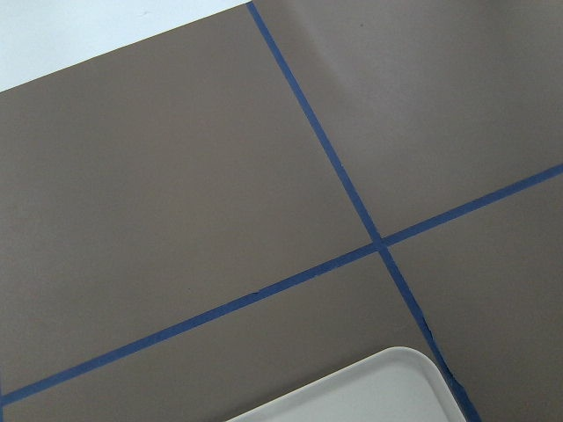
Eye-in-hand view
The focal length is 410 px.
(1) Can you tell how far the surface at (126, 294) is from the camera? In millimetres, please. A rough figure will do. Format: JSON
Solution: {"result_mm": 420}
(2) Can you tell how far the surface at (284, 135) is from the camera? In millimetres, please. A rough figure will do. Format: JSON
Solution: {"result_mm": 481}
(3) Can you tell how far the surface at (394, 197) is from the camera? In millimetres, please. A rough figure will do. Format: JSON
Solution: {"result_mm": 435}
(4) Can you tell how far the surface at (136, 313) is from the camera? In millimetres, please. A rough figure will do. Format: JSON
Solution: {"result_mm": 411}
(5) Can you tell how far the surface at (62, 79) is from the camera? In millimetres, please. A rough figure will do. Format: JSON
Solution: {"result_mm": 553}
